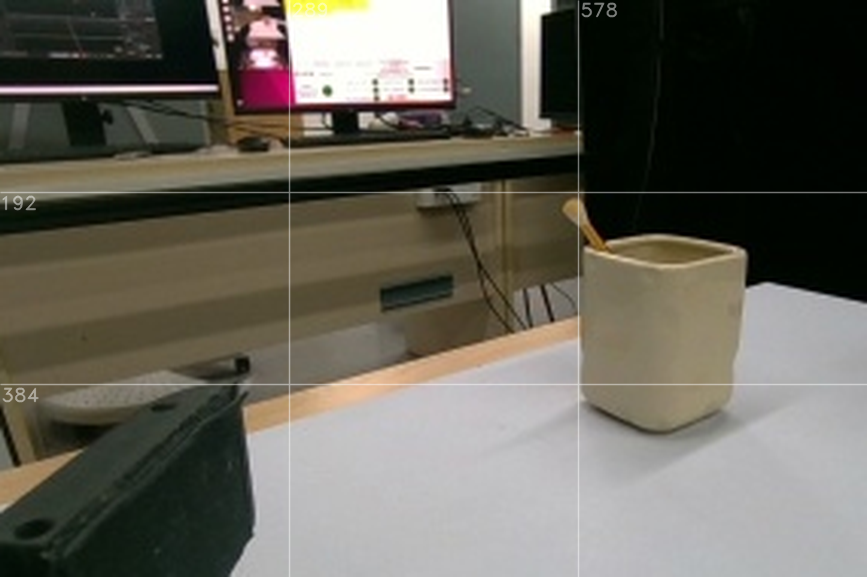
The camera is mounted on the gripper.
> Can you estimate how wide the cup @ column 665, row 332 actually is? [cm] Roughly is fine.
about 9 centimetres
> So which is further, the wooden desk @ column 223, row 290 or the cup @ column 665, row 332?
the wooden desk
